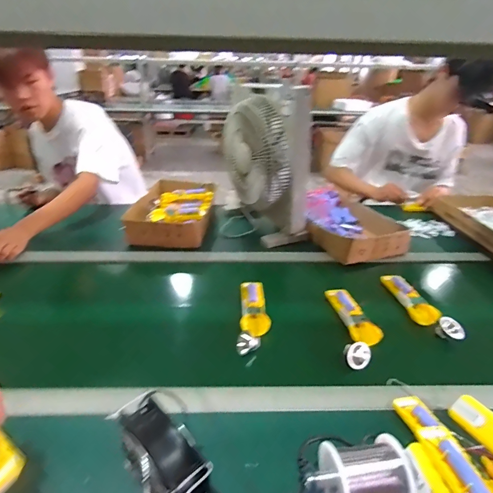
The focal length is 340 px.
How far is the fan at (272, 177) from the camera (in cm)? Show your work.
Opposite edges: (271, 87), (270, 247)
Real span: about 47.1 cm
Span in pixels = sqrt((271 - 270)^2 + (247 - 87)^2) = 160 px
Distance from the camera = focal length * real span / span in pixels = 340 * 47.1 / 160 = 100.1 cm
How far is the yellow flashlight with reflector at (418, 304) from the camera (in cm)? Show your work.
Opposite edges: (380, 277), (459, 340)
Real span: about 22.2 cm
Span in pixels = sqrt((459 - 380)^2 + (340 - 277)^2) = 101 px
Distance from the camera = focal length * real span / span in pixels = 340 * 22.2 / 101 = 74.7 cm
